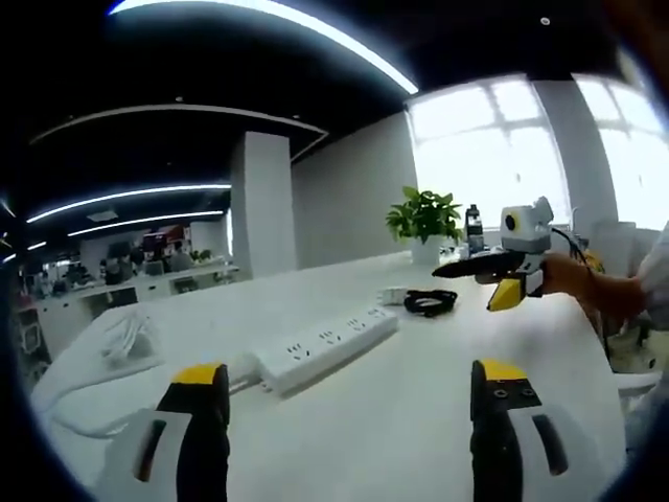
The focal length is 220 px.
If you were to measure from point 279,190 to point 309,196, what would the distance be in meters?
0.76

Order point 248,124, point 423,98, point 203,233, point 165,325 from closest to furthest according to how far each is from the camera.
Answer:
point 165,325 → point 423,98 → point 248,124 → point 203,233

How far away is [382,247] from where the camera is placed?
2.85 meters

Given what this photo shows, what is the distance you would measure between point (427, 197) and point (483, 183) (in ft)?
4.79

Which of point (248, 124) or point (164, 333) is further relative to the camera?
point (248, 124)

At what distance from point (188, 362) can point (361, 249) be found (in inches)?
114.77

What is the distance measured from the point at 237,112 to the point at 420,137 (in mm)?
2278

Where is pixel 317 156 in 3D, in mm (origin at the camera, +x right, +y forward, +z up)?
(-461, 3421, 1797)

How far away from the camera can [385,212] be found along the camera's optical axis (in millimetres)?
2728

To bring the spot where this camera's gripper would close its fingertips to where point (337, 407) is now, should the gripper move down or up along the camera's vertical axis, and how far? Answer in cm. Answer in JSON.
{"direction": "down", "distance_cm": 7.2}

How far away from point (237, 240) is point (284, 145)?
5.243ft

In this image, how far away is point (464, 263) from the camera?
287mm

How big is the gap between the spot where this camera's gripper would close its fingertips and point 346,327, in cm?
14.9

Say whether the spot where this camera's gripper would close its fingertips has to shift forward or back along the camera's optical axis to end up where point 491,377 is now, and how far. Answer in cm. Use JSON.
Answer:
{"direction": "back", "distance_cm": 4.9}

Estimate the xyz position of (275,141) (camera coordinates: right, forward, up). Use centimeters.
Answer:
(-104.2, 286.7, 182.5)

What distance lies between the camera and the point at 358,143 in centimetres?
283.3

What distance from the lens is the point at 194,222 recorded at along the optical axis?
4162 millimetres

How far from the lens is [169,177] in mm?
3227

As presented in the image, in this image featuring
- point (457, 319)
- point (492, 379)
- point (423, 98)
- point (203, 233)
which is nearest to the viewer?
point (492, 379)

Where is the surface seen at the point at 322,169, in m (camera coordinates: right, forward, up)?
(-0.359, 3.373, 1.509)

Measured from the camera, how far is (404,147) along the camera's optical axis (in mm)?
2381

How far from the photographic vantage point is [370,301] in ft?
1.56

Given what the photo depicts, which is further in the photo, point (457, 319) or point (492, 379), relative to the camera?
point (457, 319)

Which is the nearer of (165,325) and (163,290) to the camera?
(165,325)

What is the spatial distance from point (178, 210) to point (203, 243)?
102.9 centimetres

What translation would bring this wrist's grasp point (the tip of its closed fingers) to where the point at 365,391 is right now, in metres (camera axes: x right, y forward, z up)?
(0.022, 0.054, -0.068)

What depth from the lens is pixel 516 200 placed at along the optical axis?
162.1 centimetres
